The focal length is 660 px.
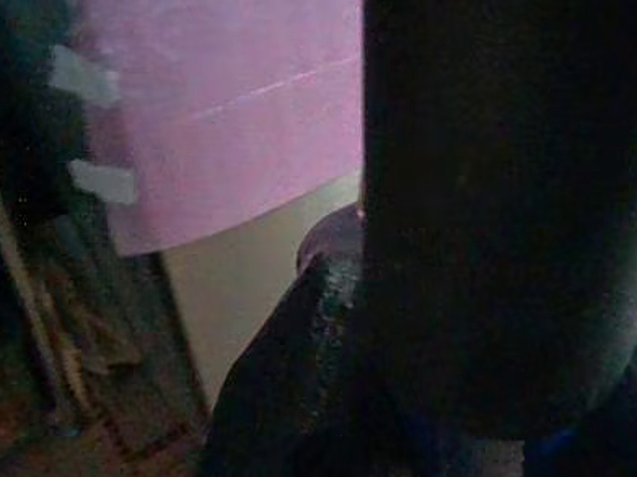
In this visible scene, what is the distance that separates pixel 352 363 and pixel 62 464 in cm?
100.2

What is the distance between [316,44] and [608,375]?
54.5 cm

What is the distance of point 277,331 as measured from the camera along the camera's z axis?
69 mm

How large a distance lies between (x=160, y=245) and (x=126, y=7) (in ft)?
0.669

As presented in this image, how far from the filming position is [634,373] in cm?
6.1

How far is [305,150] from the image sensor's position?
2.058 ft

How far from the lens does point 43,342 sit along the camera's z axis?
2.883 feet

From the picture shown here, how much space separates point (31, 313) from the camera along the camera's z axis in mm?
859

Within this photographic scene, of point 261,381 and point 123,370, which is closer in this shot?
point 261,381

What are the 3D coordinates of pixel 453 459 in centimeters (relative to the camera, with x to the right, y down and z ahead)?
(1.4, 2.3, 6.9)

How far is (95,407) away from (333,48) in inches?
25.21

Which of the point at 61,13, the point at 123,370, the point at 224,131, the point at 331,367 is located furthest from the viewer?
the point at 123,370

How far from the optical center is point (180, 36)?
0.494 m

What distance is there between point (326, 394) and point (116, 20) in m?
0.454

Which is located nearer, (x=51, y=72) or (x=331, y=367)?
(x=331, y=367)

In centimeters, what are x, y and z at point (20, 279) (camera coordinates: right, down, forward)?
(-35.1, 4.6, 83.7)

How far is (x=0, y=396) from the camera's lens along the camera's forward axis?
910 millimetres

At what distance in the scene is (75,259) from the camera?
82.6cm

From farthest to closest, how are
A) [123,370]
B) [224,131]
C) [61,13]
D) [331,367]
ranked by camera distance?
1. [123,370]
2. [224,131]
3. [61,13]
4. [331,367]

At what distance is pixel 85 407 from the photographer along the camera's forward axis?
0.945m

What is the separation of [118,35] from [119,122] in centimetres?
6.6

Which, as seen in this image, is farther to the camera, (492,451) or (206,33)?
(206,33)

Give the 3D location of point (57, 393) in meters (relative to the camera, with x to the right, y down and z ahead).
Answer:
(-0.335, 0.199, 0.921)
